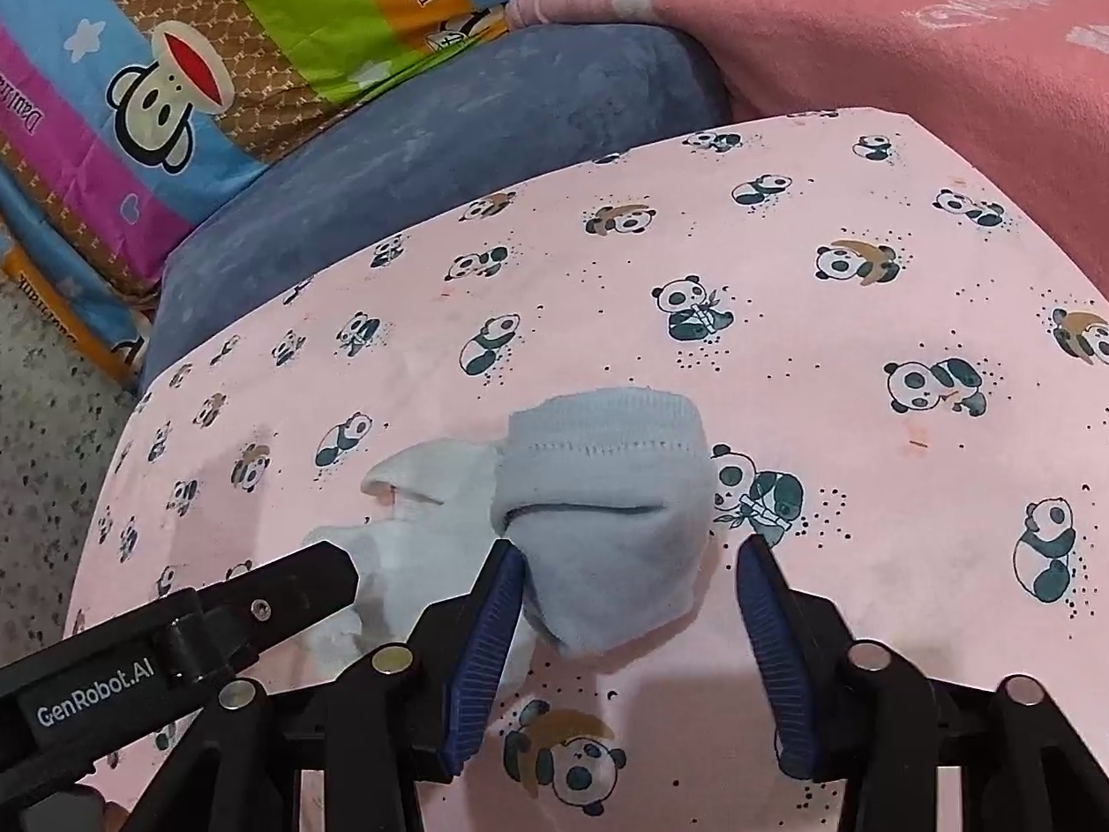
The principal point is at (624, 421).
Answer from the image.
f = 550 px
Question: What would the coordinates of the grey balled sock be in the camera's reference frame (x right, y down, z forward), in millimetres?
Answer: (-5, 13, 115)

